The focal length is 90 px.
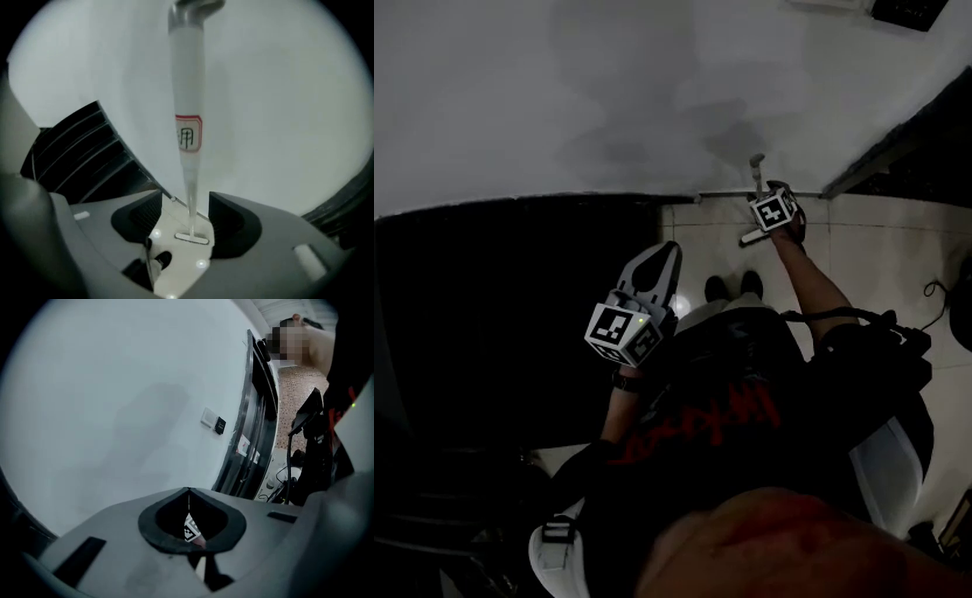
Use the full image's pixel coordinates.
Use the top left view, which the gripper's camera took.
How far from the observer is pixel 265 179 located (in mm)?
150

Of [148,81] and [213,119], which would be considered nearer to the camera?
[213,119]

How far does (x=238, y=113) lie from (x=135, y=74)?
13.12 inches

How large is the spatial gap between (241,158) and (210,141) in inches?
2.97

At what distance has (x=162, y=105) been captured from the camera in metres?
0.225

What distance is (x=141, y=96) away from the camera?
0.254 metres

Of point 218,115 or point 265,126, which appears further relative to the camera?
point 218,115

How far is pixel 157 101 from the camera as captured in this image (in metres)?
0.229

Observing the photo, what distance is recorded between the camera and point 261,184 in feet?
0.528

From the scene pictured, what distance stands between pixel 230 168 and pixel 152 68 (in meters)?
0.321

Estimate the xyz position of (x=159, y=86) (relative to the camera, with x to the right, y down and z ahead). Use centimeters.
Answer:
(-7.3, -16.2, 19.5)

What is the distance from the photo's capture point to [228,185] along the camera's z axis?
22.7 centimetres

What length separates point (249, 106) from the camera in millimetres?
115

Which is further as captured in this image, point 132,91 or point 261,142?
point 132,91

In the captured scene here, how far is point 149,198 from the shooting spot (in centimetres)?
6.9

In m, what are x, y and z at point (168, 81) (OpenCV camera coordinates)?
(-0.043, -0.155, 0.173)

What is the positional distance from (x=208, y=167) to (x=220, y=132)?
11.0cm
